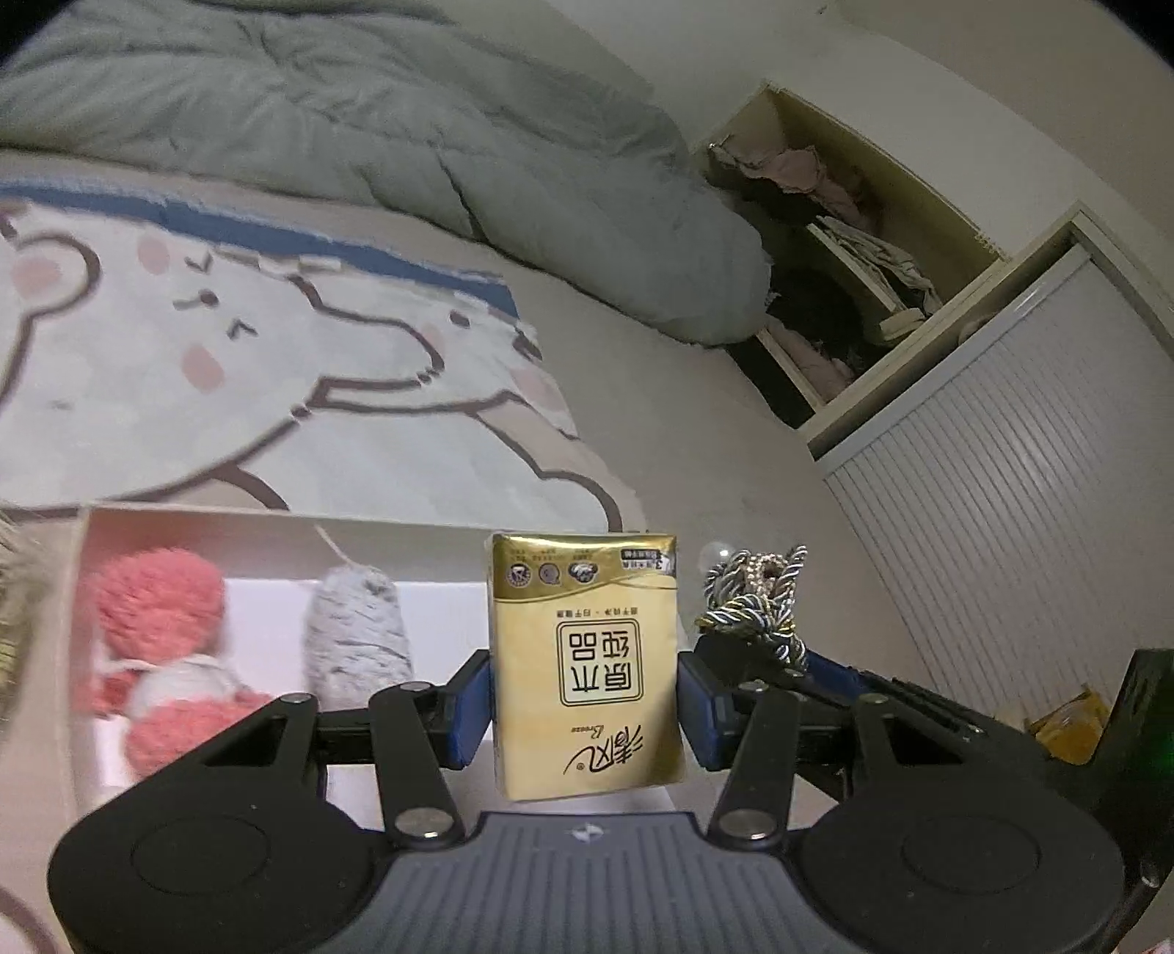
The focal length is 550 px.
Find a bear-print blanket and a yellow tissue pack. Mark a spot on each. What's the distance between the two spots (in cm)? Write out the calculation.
Bear-print blanket: pixel (177, 349), depth: about 27.1 cm
Yellow tissue pack: pixel (580, 610), depth: about 13.4 cm
Gap across the image: about 30.2 cm
Depth gap = 27.1 - 13.4 = 13.7 cm
Straight-line distance = sqrt(gap across the image^2 + depth gap^2) = sqrt(30.2^2 + 13.7^2) = 33.2 cm
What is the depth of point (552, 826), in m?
0.062
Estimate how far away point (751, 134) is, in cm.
116.2
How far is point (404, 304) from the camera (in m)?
0.452
